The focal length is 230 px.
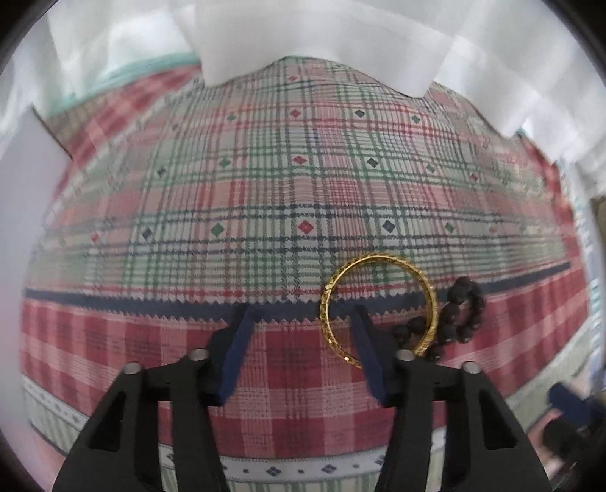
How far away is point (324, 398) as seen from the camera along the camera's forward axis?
107mm

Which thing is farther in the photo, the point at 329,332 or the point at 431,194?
the point at 431,194

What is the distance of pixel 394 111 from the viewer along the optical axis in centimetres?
17.3

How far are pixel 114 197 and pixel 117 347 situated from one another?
113mm

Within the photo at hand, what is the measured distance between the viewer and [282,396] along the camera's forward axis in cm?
10.7

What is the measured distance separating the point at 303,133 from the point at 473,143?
0.182 metres

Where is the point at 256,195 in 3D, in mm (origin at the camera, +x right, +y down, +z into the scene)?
(-27, -34, 142)

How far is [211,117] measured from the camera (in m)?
0.164

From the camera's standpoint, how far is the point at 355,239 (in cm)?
13.7

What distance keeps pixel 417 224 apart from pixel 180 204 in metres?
0.159

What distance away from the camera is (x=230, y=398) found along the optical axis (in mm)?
104

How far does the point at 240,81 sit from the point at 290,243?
17.9cm

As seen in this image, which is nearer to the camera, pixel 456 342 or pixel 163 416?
pixel 163 416

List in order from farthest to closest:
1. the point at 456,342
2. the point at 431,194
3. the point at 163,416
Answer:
the point at 431,194, the point at 456,342, the point at 163,416

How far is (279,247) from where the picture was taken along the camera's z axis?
0.132 meters

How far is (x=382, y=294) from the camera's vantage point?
0.418ft

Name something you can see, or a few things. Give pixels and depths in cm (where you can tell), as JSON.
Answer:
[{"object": "dark beaded bracelet", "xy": [460, 310]}, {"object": "plaid cloth", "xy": [265, 189], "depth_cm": 14.4}, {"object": "gold bangle", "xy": [379, 303]}]

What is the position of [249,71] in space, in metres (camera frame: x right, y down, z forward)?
(-0.052, -0.181, 0.182)
